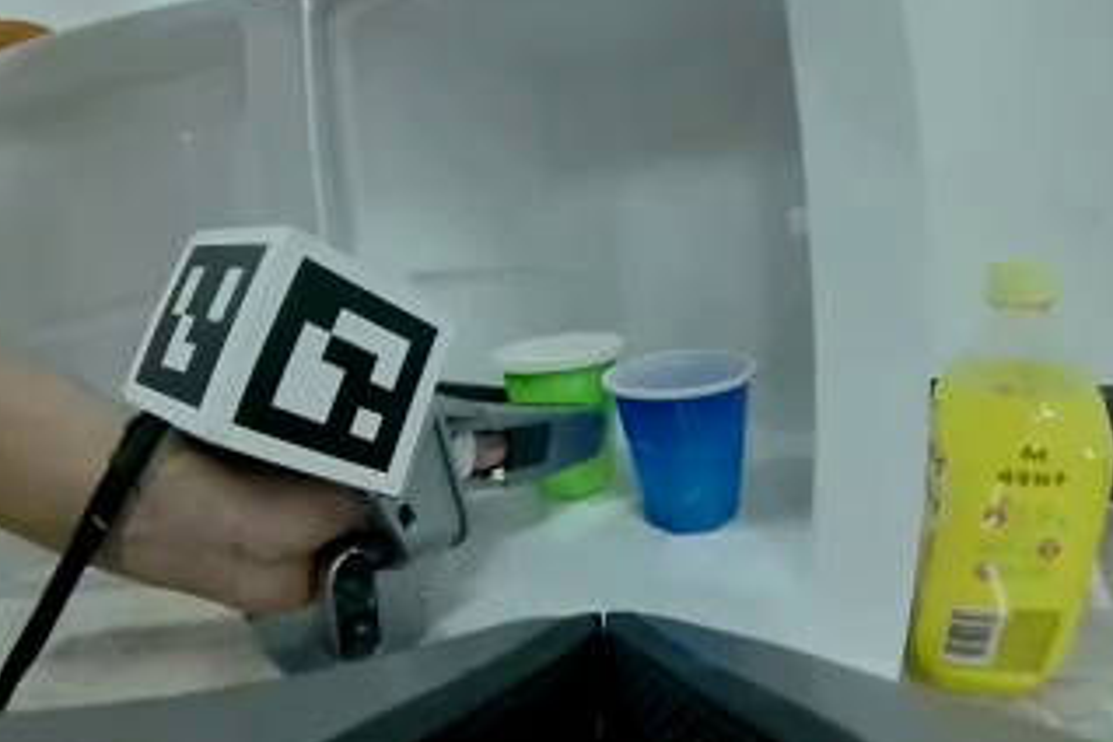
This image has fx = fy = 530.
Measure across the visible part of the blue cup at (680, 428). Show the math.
True span ~ 10.0 cm
Opposite edges: (680, 351), (680, 533)
Apparent span = 533 - 351 = 182 px
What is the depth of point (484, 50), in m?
0.32
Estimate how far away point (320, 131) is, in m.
0.27
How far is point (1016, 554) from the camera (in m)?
0.19
